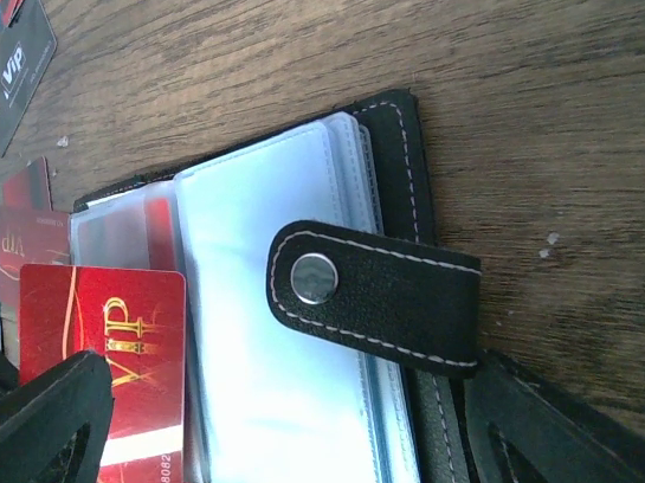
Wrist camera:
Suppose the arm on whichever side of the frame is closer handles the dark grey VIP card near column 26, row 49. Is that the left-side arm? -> Yes.
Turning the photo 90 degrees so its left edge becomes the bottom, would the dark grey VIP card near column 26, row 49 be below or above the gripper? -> Below.
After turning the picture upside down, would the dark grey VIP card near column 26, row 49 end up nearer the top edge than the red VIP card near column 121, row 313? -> No.
